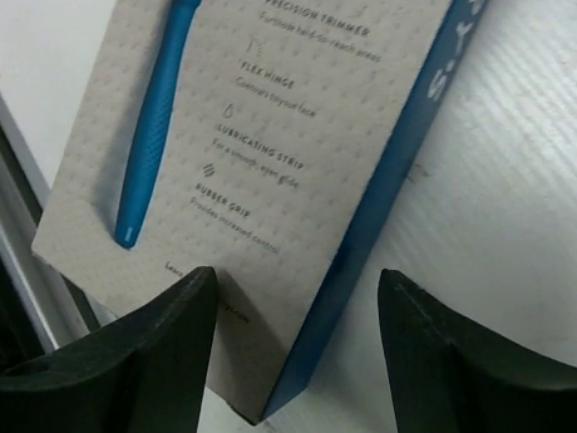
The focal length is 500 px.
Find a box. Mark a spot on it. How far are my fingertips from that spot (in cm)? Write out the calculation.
Where the fingertips would meet: pixel (288, 271), depth ≈ 14.9 cm
Box: pixel (335, 23), depth ≈ 13.3 cm
Forward = object depth - fingertip depth = 13.3 - 14.9 = -1.6 cm
Right of the fingertips ≈ 1.3 cm
Down from the fingertips ≈ -6.9 cm
Total distance = √(forward² + right² + down²) = √((-1.6)² + 1.3² + (-6.9)²) = 7.2 cm
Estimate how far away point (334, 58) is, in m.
0.134
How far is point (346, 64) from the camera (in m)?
0.132
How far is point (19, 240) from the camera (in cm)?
24.5
